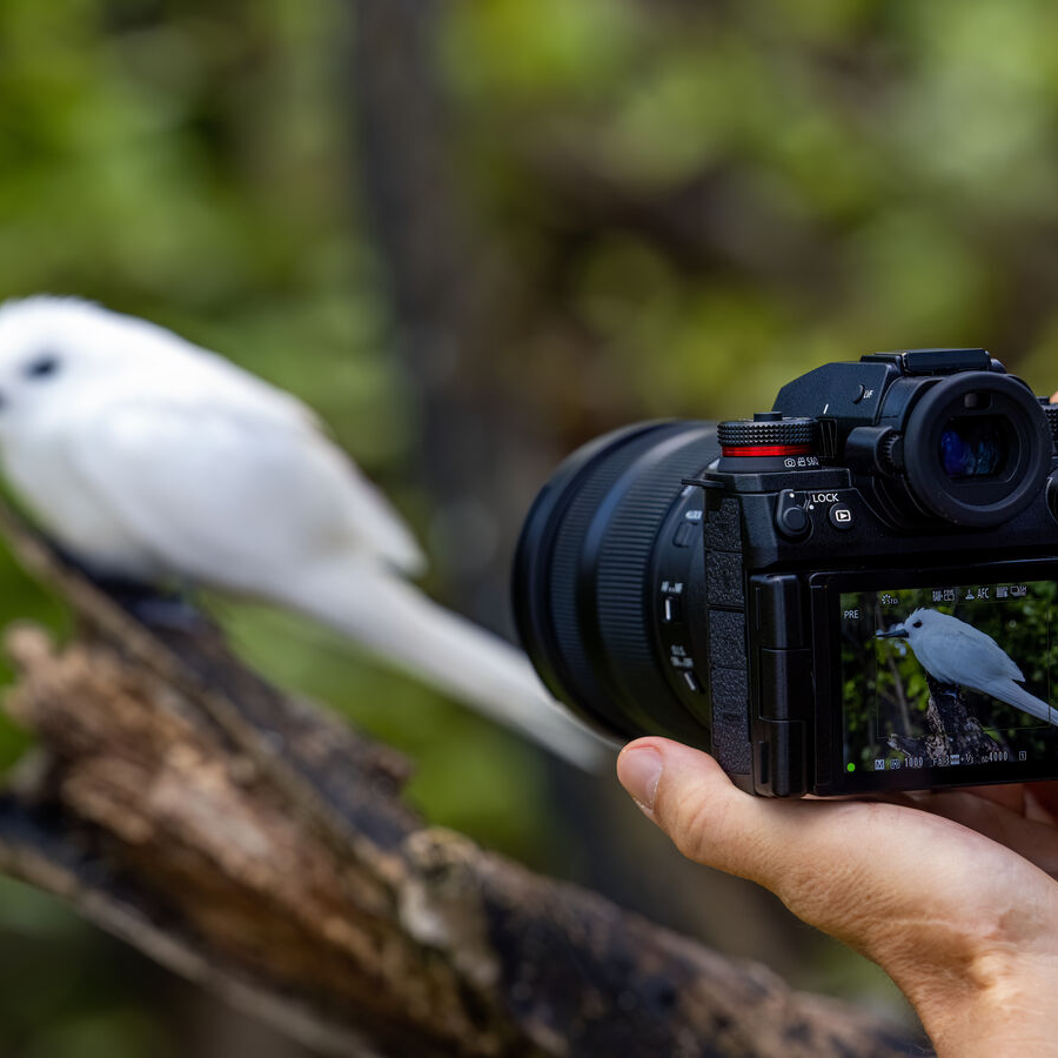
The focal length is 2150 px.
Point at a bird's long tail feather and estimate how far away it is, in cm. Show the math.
Pixel: (446, 653)
Edge pixels: (306, 570), (611, 757)
Span in the image = √((611 - 306)² + (757 - 570)²) = 358 px
True span ≈ 13.5 cm
Depth = focal length · true span / span in the image = 2150 · 13.5 / 358 = 81.1 cm
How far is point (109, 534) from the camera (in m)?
0.777
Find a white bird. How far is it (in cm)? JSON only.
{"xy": [218, 494], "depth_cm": 76.8}
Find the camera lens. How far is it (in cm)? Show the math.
Pixel: (618, 577)
Edge pixels: (607, 730), (631, 426)
Span in the image = √((631 - 607)² + (730 - 426)²) = 305 px
True span ≈ 8.4 cm
Depth = focal length · true span / span in the image = 2150 · 8.4 / 305 = 59.2 cm
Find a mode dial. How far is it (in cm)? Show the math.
Pixel: (768, 435)
Edge pixels: (718, 436), (817, 435)
Span in the image = √((817 - 718)² + (436 - 435)²) = 99 px
True span ≈ 2.2 cm
Depth = focal length · true span / span in the image = 2150 · 2.2 / 99 = 47.8 cm
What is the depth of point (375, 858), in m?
0.655
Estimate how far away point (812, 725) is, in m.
0.483
